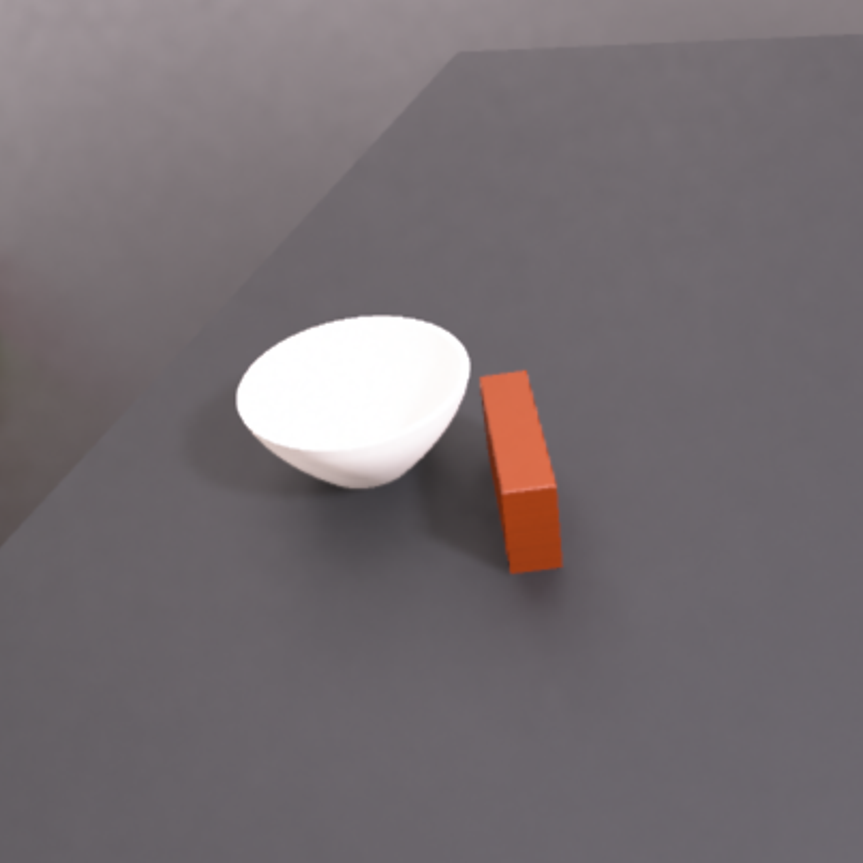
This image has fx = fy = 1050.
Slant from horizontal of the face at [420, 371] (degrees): 57
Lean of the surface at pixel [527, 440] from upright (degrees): 90
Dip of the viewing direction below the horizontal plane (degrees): 36
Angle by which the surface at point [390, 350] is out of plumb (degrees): 28
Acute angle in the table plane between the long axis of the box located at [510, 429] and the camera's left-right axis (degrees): 86
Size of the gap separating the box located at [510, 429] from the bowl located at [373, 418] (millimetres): 6
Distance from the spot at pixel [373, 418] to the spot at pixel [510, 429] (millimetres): 117
